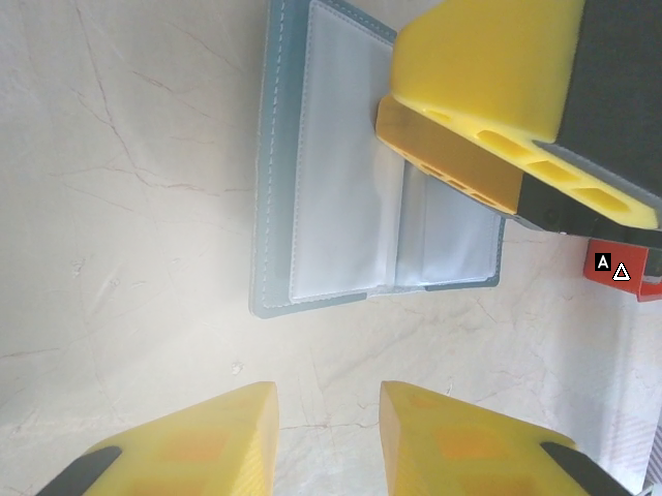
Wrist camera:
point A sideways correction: right: 22.1 centimeters
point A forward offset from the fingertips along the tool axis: 19.4 centimeters
